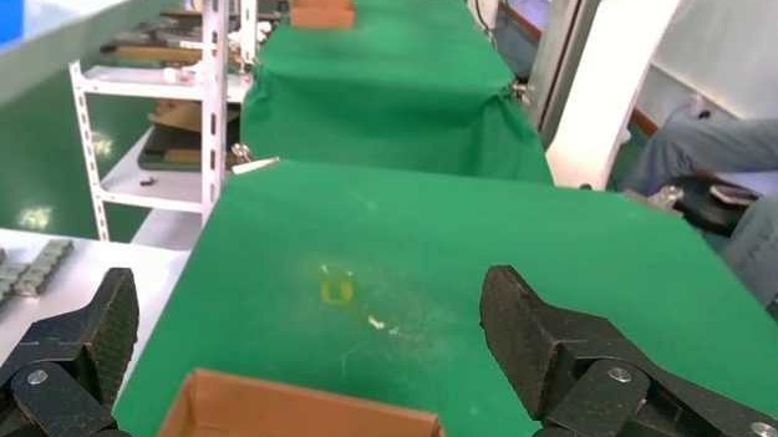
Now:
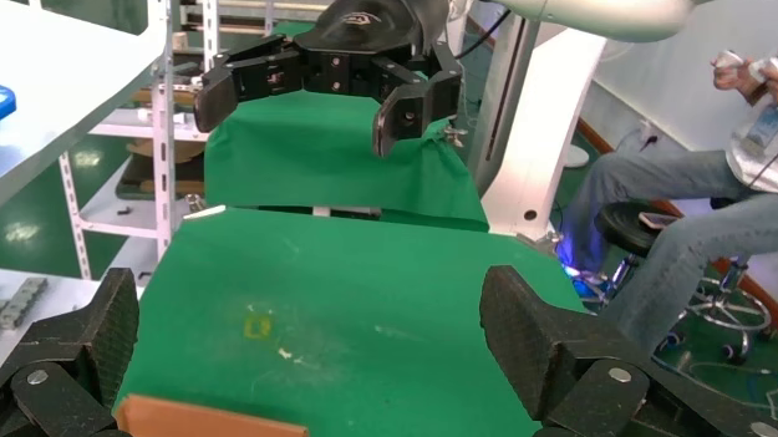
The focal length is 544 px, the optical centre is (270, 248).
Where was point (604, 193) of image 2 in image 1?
[665, 165]
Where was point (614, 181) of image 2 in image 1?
[677, 151]
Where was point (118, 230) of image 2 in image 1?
[142, 202]
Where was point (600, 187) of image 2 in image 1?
[661, 158]
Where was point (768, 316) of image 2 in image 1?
out of view
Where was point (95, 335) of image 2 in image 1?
on the gripper
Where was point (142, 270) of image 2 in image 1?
[166, 246]
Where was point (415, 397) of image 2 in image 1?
hidden
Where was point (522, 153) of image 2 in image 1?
[579, 121]
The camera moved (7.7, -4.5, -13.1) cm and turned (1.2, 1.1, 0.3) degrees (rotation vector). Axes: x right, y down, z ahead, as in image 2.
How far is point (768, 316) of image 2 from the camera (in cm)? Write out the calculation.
Same point in image 1: out of view, so can't triangulate
Depth ≈ 211.8 cm
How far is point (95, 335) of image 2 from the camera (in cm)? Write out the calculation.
Same point in image 1: it moves with the camera, so can't triangulate
Depth ≈ 12.3 cm
